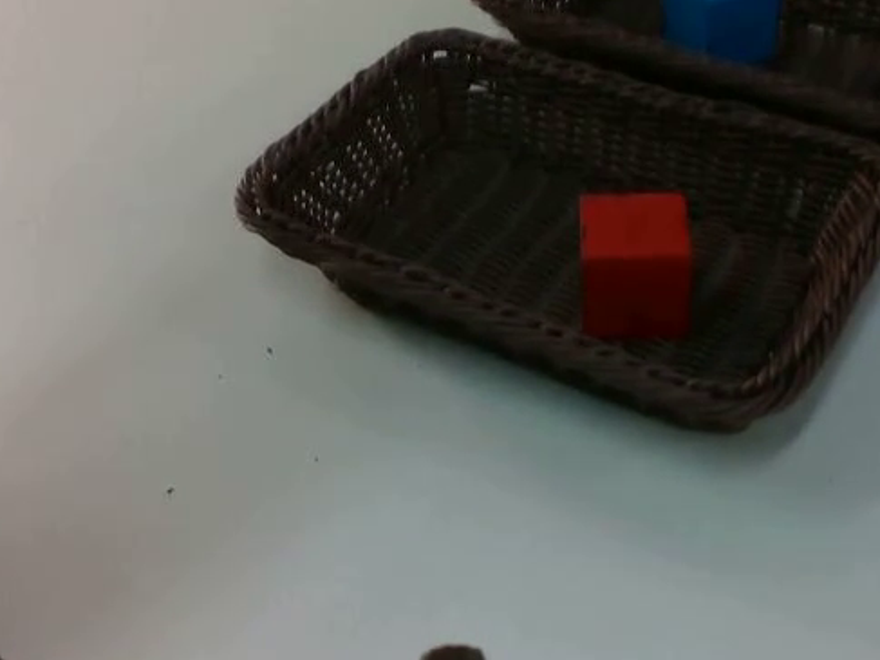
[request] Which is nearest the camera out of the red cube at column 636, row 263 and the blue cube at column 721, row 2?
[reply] The red cube
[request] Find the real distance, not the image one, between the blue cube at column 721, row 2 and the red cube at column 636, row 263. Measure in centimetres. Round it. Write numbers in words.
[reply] Twenty-two centimetres
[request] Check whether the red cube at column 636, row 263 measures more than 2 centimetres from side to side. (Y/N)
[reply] Y
